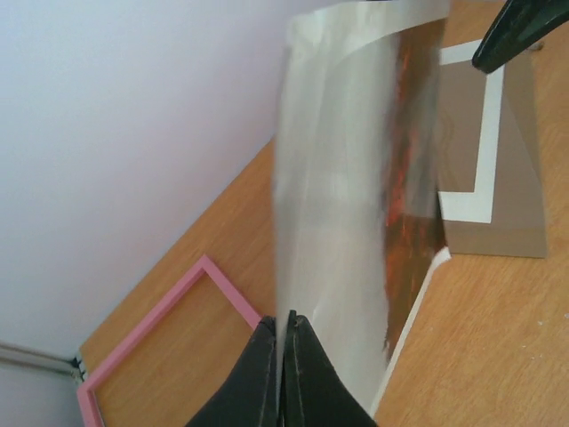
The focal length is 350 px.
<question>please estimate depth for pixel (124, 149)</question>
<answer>591 mm.</answer>
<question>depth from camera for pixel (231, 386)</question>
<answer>58 mm.</answer>
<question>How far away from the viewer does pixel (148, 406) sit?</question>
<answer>566 mm.</answer>
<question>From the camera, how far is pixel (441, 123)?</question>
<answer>603 mm.</answer>
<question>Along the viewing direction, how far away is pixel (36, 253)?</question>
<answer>580 mm.</answer>
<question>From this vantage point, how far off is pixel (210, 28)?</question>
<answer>591 mm.</answer>
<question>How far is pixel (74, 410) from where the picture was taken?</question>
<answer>648 mm.</answer>
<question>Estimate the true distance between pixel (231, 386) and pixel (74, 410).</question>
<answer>784 mm.</answer>
